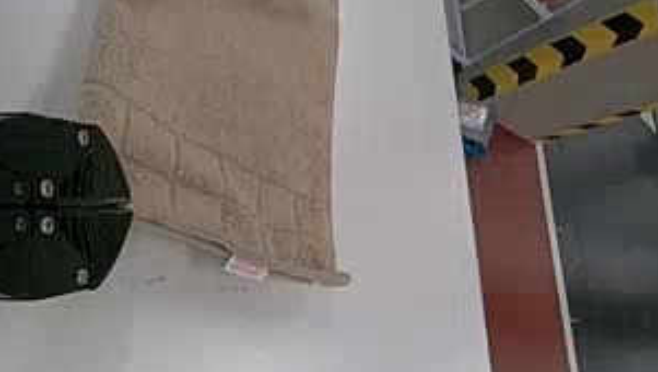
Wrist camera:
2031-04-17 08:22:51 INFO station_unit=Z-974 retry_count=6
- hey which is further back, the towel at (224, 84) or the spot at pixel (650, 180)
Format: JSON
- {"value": "spot at pixel (650, 180)"}
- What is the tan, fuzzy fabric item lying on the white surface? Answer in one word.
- Towel
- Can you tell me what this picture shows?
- A black gripper is at the edge of a beige towel on a white table, with a red and grey floor and yellow-and-black striped markings off to the right.
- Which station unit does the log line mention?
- Z-974
